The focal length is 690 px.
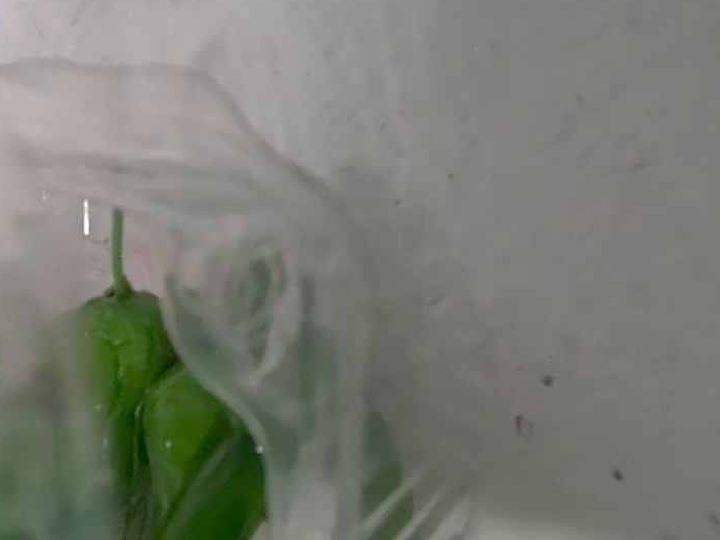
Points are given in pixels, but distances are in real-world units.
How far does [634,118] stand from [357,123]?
0.142 feet

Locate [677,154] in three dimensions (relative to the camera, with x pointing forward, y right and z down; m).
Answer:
(0.084, 0.037, -0.012)

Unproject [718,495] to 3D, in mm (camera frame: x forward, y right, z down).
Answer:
(92, 48, 29)

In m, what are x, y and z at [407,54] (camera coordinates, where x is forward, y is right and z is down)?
(0.105, 0.007, -0.029)

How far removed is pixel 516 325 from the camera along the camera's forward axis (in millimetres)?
104

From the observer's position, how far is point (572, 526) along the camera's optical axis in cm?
10.8

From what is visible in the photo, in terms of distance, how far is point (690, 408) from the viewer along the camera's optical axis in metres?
0.091

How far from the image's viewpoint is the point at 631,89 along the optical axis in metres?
0.086

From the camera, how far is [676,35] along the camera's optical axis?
0.268 feet

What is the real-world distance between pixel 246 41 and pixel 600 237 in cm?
6.9

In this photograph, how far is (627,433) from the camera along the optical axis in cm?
9.8

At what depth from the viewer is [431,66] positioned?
0.336 feet

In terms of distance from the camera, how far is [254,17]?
0.400 ft

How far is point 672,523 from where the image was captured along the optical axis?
0.319 feet

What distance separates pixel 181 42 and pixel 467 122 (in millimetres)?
64
